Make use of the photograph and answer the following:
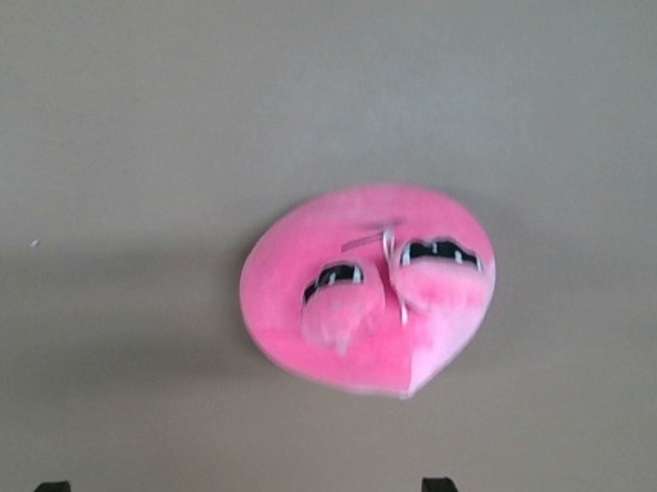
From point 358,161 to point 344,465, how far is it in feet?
0.899

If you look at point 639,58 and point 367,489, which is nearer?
point 639,58

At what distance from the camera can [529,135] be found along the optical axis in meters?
0.506

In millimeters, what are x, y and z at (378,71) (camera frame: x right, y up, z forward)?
(40, 142, 495)

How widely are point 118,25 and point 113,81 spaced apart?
0.148 feet

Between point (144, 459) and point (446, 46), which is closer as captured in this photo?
point (446, 46)

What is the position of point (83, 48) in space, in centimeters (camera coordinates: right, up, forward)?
(-20.3, 16.3, 48.2)

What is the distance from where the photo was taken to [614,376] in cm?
53.5

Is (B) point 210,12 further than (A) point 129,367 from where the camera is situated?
No

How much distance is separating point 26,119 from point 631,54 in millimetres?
502

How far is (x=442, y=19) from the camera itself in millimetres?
492

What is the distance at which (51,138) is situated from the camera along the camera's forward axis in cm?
49.0

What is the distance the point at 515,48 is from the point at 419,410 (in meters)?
0.318

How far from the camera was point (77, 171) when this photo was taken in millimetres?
494

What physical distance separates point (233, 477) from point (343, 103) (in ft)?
1.144

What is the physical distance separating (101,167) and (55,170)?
0.040 meters

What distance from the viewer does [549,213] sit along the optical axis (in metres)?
0.515

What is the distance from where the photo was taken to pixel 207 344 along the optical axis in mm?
517

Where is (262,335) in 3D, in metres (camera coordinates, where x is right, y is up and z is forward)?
(-0.048, -0.065, 0.421)

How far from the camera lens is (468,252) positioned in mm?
353

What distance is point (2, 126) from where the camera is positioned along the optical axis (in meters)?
0.487
